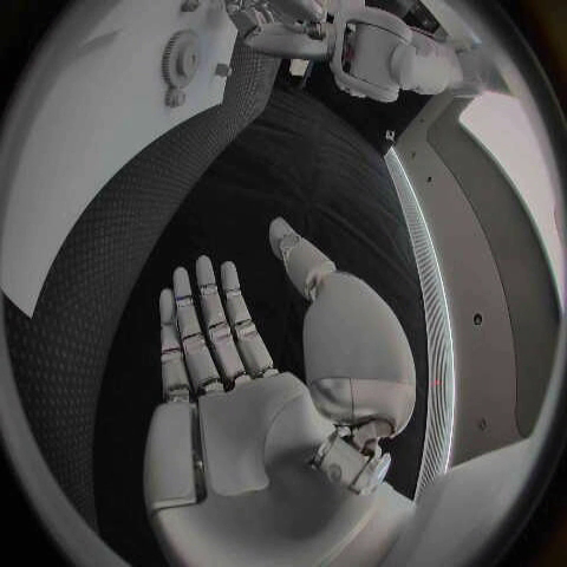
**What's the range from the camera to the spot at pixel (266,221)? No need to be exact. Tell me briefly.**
The depth of the spot at pixel (266,221) is 68 cm.

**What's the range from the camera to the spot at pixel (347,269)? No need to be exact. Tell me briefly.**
The depth of the spot at pixel (347,269) is 73 cm.

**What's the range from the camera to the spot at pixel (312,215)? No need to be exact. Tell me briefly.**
The depth of the spot at pixel (312,215) is 78 cm.

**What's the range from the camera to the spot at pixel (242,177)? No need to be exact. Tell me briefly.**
The depth of the spot at pixel (242,177) is 73 cm.

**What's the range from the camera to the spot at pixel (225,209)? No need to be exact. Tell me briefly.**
The depth of the spot at pixel (225,209) is 64 cm.

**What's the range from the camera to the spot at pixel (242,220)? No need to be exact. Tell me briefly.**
The depth of the spot at pixel (242,220) is 65 cm.

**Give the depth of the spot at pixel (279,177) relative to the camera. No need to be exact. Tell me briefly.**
The spot at pixel (279,177) lies at roughly 80 cm from the camera.

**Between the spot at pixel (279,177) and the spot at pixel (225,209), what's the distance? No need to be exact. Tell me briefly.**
Going straight from the spot at pixel (279,177) to the spot at pixel (225,209) covers 35 cm.

